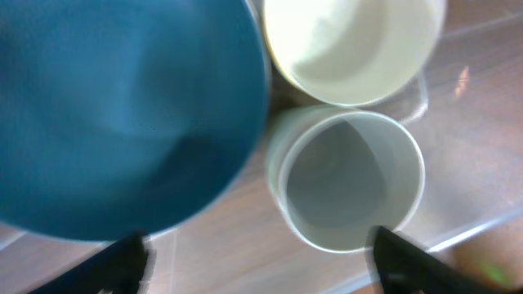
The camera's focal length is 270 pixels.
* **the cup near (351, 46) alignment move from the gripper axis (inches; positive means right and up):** [2.9, 2.0]
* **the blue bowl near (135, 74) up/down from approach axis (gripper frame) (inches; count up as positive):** 1.3
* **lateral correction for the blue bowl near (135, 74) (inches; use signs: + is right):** -3.8
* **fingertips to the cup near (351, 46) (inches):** 7.2
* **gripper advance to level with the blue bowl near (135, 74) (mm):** 135
